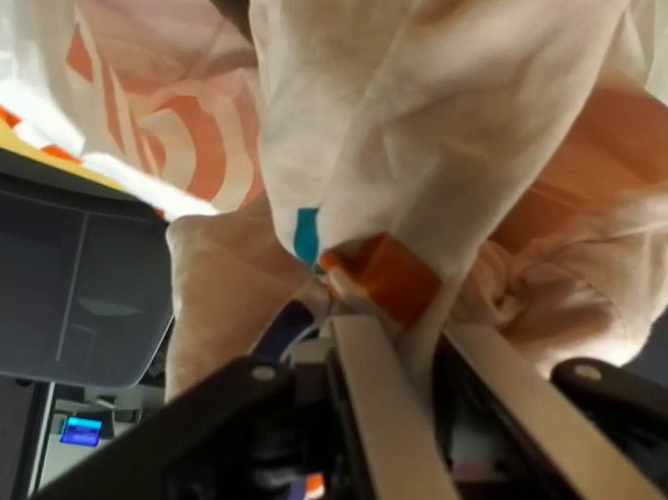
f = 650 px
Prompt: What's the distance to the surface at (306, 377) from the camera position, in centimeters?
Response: 12.1 centimetres

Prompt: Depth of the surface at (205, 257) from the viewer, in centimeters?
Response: 18.5 centimetres

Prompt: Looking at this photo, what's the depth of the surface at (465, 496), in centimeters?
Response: 8.6 centimetres

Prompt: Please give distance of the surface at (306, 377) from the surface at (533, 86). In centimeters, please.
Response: 6.9 centimetres

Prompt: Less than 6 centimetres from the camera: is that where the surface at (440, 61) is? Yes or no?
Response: no

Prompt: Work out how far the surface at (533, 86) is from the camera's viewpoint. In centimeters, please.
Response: 12.5 centimetres

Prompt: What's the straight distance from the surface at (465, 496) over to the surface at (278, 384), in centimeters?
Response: 3.8 centimetres

